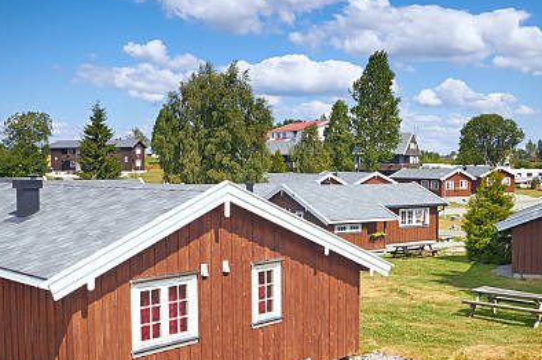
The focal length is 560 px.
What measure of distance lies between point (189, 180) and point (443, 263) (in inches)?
1209

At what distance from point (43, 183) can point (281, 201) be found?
20617 millimetres

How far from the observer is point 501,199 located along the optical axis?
102ft

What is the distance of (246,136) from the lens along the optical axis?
2299 inches

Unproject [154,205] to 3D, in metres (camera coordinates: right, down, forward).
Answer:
(-2.41, 0.54, 11.98)

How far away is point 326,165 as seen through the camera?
77.3 meters

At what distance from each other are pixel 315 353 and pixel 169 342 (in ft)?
13.7

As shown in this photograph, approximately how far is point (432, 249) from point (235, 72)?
33.1 meters

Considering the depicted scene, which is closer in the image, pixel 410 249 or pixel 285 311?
pixel 285 311

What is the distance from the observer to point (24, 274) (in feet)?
32.6

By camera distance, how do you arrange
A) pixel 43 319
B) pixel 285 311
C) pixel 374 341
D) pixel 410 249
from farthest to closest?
pixel 410 249 → pixel 374 341 → pixel 285 311 → pixel 43 319

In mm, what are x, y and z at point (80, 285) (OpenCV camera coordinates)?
(-3134, 1749, 9497)

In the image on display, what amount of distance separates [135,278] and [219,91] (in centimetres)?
5024

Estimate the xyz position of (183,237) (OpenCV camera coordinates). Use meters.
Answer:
(-1.73, 1.14, 11.33)

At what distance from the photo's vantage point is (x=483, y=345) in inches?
610

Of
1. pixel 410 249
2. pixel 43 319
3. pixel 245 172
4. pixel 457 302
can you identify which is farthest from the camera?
pixel 245 172

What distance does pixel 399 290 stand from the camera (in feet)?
80.4

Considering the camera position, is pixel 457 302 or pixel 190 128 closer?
pixel 457 302

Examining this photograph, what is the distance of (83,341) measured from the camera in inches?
389

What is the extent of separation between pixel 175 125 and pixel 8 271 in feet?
164

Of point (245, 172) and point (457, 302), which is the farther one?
point (245, 172)

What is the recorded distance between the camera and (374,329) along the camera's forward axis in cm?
1763

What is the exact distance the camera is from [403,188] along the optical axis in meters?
40.1
